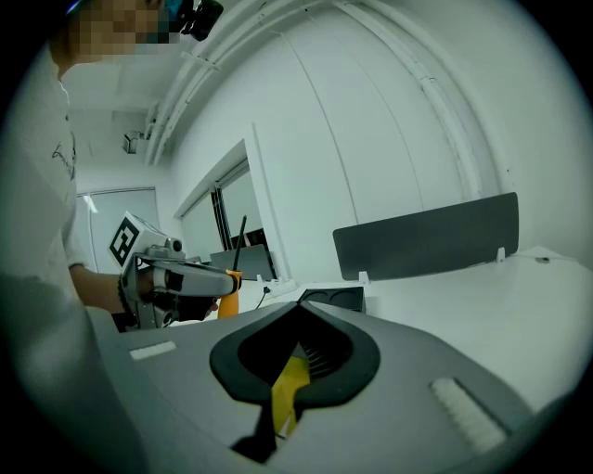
(1) Which is farther out, the spot at (396, 251) or the spot at (393, 298)?
Solution: The spot at (396, 251).
(2) distance from camera to the spot at (322, 251)?
Solution: 74.2 centimeters.
(3) In terms of distance to the camera, which is greater: the spot at (398, 140) or the spot at (217, 197)?
Solution: The spot at (217, 197).
(4) If you measured from the camera, would the spot at (418, 302) or the spot at (325, 158) be closer?
Solution: The spot at (418, 302).
(5) The spot at (396, 251) and the spot at (418, 302): distance?
Solution: 20.2 centimeters.
